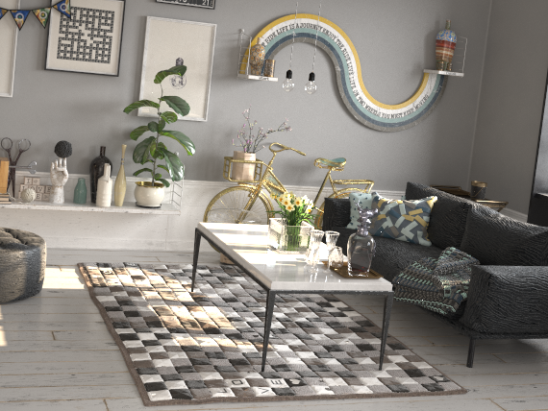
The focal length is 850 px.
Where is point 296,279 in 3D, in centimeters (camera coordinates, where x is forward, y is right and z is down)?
(456, 12, 39)

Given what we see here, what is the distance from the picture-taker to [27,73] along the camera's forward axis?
6405mm

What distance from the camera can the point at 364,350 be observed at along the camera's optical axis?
5.12 metres

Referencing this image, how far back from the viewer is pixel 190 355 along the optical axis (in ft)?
15.2

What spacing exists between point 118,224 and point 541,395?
140 inches

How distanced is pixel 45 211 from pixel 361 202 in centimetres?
249

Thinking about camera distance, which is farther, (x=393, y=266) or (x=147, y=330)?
(x=393, y=266)

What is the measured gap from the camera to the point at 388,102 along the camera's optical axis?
754 centimetres

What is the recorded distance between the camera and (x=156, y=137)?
6614 millimetres

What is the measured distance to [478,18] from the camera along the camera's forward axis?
7.69 metres

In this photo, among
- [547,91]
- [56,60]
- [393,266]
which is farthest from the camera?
[547,91]

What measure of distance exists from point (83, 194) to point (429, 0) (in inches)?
137

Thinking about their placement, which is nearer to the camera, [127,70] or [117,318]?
[117,318]

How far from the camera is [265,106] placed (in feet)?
23.4

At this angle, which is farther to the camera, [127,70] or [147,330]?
[127,70]

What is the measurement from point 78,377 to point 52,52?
120 inches

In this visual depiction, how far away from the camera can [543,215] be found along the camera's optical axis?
714cm

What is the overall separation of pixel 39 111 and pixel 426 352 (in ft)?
11.2

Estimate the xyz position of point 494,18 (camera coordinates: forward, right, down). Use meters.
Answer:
(7.65, 2.00, -1.69)

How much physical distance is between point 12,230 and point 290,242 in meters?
1.93

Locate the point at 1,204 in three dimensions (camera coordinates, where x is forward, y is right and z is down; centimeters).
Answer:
(624, -201, -1)

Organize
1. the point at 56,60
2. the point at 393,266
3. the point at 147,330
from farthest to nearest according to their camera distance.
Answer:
the point at 56,60
the point at 393,266
the point at 147,330

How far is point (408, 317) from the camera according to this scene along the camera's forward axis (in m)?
5.94
